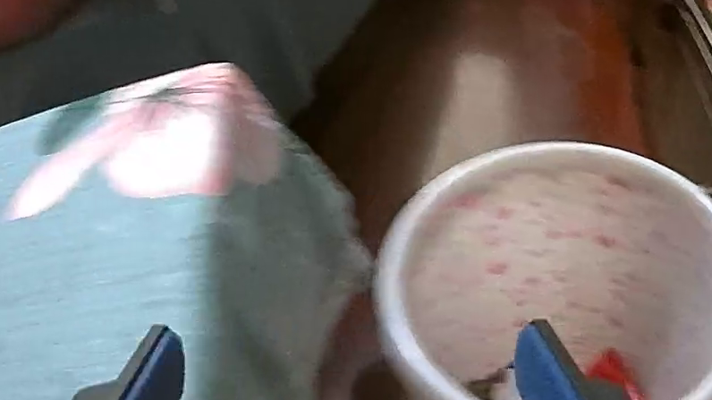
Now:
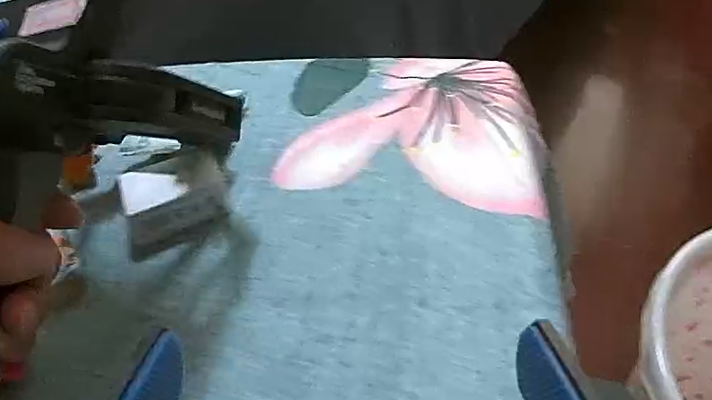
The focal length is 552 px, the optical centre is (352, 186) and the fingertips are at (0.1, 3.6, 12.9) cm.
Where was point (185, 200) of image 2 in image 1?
out of view
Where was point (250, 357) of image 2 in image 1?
out of view
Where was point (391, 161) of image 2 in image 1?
[97, 176]
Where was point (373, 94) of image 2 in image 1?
[98, 122]
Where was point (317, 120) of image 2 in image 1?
[50, 156]
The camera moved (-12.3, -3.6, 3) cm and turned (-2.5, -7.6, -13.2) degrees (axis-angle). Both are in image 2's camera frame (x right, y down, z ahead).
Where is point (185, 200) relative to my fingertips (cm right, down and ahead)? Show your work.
Same point in image 1: out of view, so can't triangulate
Depth ≈ 24.9 cm
Right of the camera ≈ -7.8 cm
Down from the camera ≈ 0.7 cm
Offset = (right, down, depth) - fingertips = (-7.8, 0.7, 24.9) - (0.1, 3.6, 12.9) = (-7.9, -2.9, 12.0) cm
Is that point where the fingertips would close? no
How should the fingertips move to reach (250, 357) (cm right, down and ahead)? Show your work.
Same point in image 1: out of view, so can't triangulate
Depth ≈ 19.9 cm
Right of the camera ≈ -3.9 cm
Down from the camera ≈ 6.5 cm
Offset = (right, down, depth) - fingertips = (-3.9, 6.5, 19.9) - (0.1, 3.6, 12.9) = (-4.0, 2.9, 7.0) cm
Is that point where the fingertips would close? no
